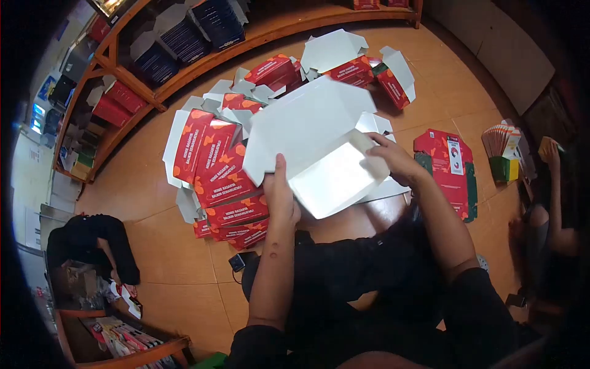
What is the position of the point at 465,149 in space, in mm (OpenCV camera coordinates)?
(701, -155, 566)

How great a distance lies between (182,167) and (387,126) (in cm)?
70.3

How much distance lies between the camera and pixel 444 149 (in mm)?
592

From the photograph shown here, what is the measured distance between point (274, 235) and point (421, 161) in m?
0.593

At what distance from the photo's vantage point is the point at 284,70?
1.988 feet

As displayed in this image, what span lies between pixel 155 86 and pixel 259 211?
1333mm

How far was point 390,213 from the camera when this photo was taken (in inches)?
23.06

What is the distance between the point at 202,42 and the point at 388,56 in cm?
110.7

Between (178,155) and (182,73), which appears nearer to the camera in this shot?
(178,155)

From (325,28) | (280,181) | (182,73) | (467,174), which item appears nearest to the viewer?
(280,181)

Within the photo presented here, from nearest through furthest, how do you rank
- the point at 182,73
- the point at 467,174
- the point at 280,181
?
the point at 280,181, the point at 467,174, the point at 182,73

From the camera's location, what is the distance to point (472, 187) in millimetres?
524

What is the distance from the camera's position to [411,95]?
25.98 inches

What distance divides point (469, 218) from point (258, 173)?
2.487 feet

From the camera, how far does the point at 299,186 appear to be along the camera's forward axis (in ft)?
1.361

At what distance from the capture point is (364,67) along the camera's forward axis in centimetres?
52.2

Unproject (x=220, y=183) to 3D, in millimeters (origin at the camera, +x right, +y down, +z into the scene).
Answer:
(-186, -7, 407)

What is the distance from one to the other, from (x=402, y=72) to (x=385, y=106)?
0.185 meters

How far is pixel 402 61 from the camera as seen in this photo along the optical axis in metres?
0.584

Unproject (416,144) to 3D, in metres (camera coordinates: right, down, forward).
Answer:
(0.454, -0.164, 0.633)

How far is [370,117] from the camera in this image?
686mm
